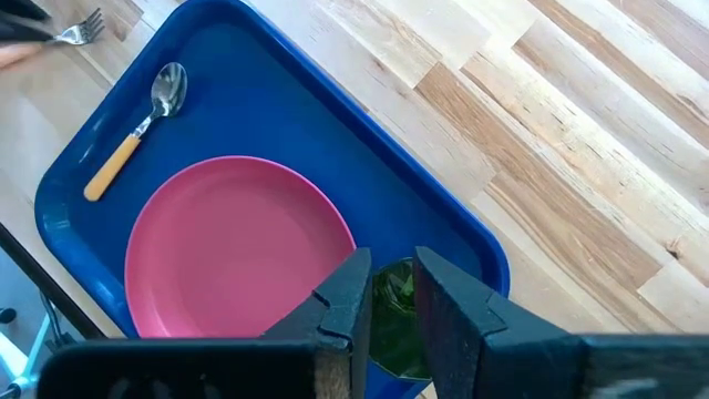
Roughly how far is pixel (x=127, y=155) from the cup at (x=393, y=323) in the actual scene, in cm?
34.7cm
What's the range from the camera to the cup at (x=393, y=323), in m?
0.350m.
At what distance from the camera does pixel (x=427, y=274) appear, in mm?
Maybe 88mm.
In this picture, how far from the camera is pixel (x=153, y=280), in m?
The camera is 0.388m from pixel (x=153, y=280).
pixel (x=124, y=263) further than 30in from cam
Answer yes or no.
No
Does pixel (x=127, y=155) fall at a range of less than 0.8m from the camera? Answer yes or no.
Yes
